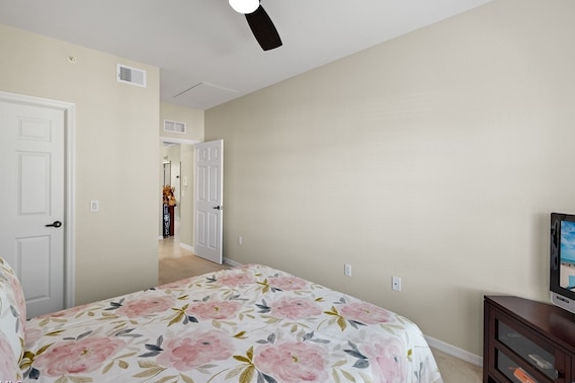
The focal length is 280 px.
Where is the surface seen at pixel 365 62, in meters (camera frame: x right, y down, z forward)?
(0.78, -1.29, 2.77)

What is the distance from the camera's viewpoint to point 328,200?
314 cm

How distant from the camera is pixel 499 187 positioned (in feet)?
6.76

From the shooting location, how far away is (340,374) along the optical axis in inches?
42.8

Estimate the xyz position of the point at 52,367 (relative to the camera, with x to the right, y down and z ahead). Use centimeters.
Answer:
(-90, 67, 105)

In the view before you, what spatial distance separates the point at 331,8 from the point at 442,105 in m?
1.18

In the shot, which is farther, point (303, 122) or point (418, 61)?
point (303, 122)

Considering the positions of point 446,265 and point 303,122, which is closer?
point 446,265

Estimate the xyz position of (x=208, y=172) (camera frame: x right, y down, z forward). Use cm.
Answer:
(-137, -33, 472)

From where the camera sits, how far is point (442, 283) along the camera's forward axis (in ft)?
7.66

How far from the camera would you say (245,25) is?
7.62ft

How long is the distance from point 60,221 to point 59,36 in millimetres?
1730

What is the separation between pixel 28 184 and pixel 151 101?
142 centimetres

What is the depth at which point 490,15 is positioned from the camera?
6.76ft

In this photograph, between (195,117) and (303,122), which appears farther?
(195,117)

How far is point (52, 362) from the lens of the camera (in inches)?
42.4

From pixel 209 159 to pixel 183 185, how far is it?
4.66 ft

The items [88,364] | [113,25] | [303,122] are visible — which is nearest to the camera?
[88,364]

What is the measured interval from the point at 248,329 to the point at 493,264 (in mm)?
1820

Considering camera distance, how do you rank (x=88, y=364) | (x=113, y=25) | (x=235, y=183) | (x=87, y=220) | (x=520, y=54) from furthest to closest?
(x=235, y=183), (x=87, y=220), (x=113, y=25), (x=520, y=54), (x=88, y=364)

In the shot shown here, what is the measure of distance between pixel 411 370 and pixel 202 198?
4167 mm

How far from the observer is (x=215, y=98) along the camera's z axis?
4.36 metres

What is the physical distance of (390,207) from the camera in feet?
8.62
